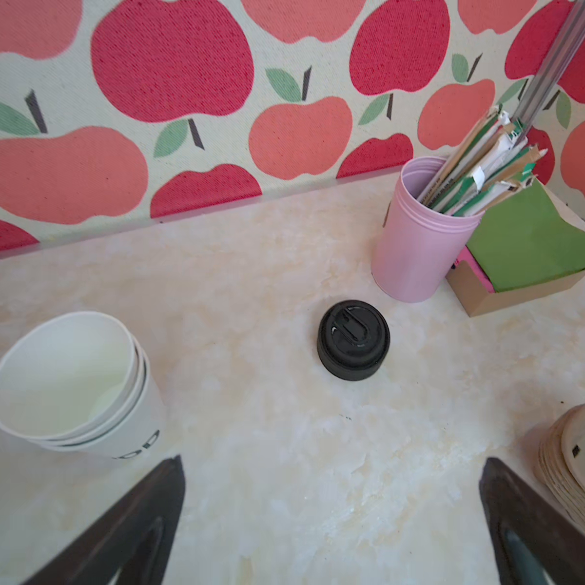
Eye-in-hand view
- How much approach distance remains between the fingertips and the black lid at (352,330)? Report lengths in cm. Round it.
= 27
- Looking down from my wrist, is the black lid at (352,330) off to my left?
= no
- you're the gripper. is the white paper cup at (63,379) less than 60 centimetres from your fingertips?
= yes
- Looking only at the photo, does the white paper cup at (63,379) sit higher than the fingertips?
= yes
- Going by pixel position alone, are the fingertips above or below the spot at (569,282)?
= below
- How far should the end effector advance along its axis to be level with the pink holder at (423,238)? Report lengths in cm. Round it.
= 30
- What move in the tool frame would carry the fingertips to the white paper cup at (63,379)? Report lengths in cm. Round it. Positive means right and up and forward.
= -21, -9, 14
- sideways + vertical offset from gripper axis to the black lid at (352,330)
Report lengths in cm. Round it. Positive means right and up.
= 3, -13
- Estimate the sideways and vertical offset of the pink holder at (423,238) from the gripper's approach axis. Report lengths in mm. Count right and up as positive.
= 108, -37
